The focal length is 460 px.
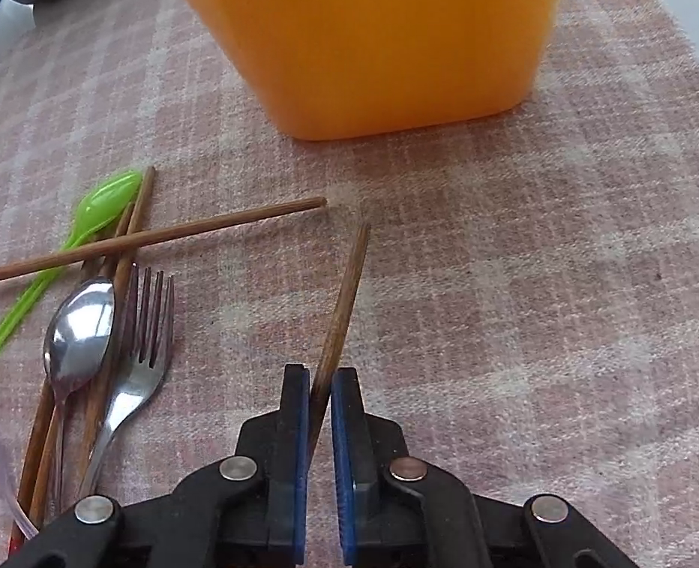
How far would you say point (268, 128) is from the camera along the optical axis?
19.2cm

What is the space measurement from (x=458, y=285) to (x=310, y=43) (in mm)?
94

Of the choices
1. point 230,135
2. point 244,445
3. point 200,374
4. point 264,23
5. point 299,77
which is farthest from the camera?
point 230,135

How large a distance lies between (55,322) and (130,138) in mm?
99

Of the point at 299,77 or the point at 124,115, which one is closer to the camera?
the point at 299,77

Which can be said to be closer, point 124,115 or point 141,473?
point 141,473

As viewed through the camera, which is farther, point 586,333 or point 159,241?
point 159,241

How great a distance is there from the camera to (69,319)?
0.554 feet

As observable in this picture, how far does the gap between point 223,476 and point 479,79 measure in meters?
0.146

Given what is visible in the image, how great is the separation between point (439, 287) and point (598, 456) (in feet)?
0.274

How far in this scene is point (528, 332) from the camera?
150 mm

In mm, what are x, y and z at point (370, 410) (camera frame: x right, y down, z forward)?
(7, 42, 151)

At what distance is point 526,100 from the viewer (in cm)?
17.6

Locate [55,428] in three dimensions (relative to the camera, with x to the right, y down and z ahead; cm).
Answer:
(-12.6, 6.5, 16.4)

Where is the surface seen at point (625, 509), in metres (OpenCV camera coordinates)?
(0.097, 0.079, 0.126)

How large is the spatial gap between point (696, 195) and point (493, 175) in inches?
3.65

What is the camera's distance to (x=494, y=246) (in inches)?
6.34

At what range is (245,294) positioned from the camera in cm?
17.1

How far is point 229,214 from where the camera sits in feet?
0.562

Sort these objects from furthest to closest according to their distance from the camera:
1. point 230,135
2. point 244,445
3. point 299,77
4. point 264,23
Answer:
point 230,135 → point 299,77 → point 264,23 → point 244,445

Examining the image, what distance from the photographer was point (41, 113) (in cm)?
22.9

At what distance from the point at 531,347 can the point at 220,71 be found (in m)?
0.189

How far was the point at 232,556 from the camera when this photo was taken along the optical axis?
0.066 metres
